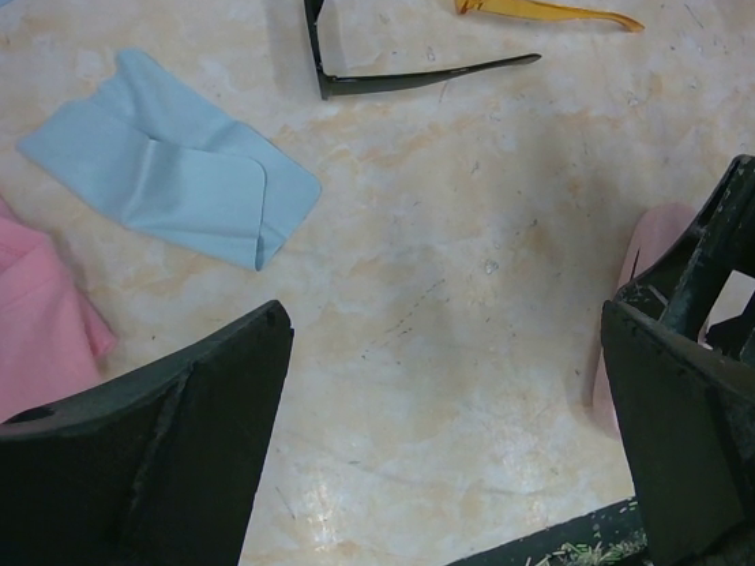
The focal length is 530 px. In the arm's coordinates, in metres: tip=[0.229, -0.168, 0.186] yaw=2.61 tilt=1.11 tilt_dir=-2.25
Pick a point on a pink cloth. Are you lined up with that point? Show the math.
Pink cloth: pixel (56, 336)
Spot straight below the gripper: (368, 343)
Offset right in the image: about -0.151 m
Offset up in the image: about 0.000 m
Image right, in the arm's axes = (cos(yaw), sin(yaw)) = (cos(2.61), sin(2.61)) = (-0.862, 0.507)
Image up, in the arm's axes = (-sin(yaw), cos(yaw)) = (-0.507, -0.862)
Move = offset right * image right + offset up * image up = -0.151 * (-0.862, 0.507) + 0.000 * (-0.507, -0.862) = (0.130, -0.077) m
Target = tip + move = (0.229, -0.168) + (0.130, -0.077) = (0.359, -0.245) m
Length of the move = sqrt(0.130^2 + (-0.077)^2) = 0.151 m
Lined up (within 0.02 m)? 0.151 >= 0.02, so no
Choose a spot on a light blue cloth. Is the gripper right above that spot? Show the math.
Light blue cloth: pixel (158, 161)
Spot straight below the gripper: (368, 343)
Offset right in the image: about -0.118 m
Offset up in the image: about 0.093 m
Image right, in the arm's axes = (cos(yaw), sin(yaw)) = (cos(2.61), sin(2.61)) = (-0.862, 0.507)
Image up, in the arm's axes = (-sin(yaw), cos(yaw)) = (-0.507, -0.862)
Move = offset right * image right + offset up * image up = -0.118 * (-0.862, 0.507) + 0.093 * (-0.507, -0.862) = (0.055, -0.140) m
Target = tip + move = (0.229, -0.168) + (0.055, -0.140) = (0.284, -0.308) m
Length of the move = sqrt(0.055^2 + (-0.140)^2) = 0.150 m
Lined up (within 0.02 m)? 0.150 >= 0.02, so no
